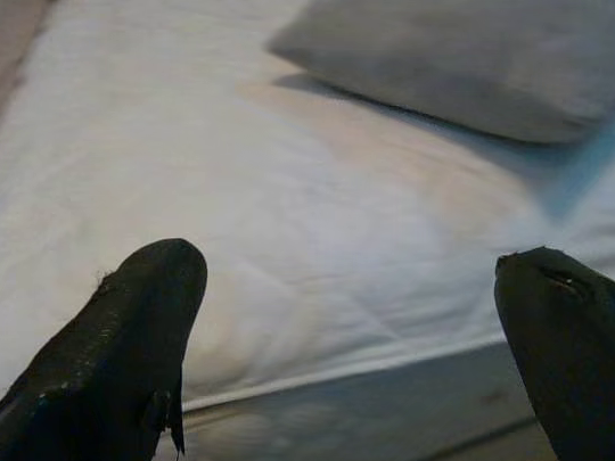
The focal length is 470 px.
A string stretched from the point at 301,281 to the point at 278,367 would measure 0.07 meters.
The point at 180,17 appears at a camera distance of 0.90 meters.
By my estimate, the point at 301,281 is 0.39 meters from the camera.
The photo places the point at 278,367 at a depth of 0.37 meters.
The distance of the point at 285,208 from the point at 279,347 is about 0.13 meters.
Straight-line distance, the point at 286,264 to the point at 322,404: 0.13 meters.
